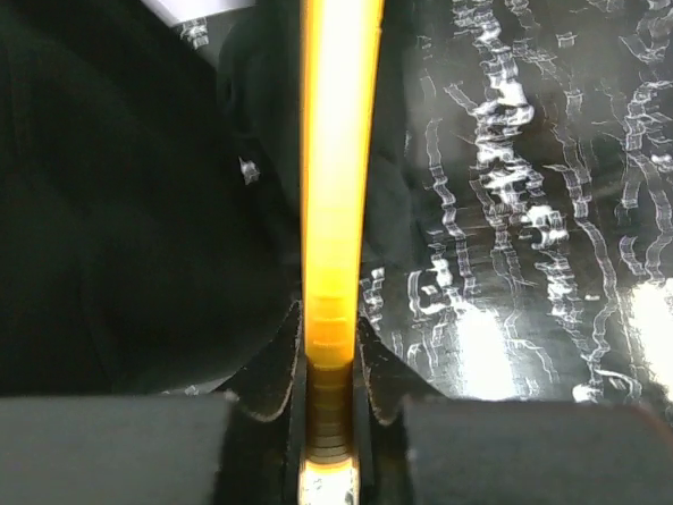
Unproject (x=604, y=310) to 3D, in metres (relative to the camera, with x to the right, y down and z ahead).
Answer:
(0.278, 0.060, 0.451)

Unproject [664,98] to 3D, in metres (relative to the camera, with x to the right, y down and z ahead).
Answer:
(0.349, -0.164, 0.463)

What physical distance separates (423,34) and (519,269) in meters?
0.29

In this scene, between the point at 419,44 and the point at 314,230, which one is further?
the point at 419,44

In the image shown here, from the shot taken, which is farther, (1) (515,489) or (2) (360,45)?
(2) (360,45)

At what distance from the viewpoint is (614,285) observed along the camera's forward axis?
0.45 m

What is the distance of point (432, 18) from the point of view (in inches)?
20.00

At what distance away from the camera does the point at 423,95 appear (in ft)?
1.64

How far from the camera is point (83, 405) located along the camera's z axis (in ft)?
0.11

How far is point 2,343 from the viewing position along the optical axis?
0.13 meters

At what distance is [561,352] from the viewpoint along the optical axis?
0.45m

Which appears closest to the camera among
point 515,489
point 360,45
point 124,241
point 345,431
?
point 515,489

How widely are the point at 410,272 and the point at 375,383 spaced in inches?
15.93

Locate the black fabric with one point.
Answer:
(114, 208)

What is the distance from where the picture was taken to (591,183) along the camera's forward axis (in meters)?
0.47

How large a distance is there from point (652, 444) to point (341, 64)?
0.259ft

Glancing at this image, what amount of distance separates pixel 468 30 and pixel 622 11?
165 millimetres

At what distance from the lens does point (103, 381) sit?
0.16m
